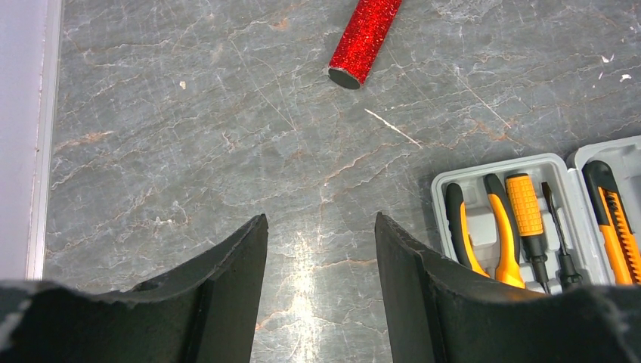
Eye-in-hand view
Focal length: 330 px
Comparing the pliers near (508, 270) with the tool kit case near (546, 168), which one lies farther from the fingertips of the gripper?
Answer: The tool kit case.
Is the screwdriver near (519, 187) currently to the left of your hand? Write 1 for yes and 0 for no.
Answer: 0
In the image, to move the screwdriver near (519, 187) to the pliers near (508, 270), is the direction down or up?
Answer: Down.
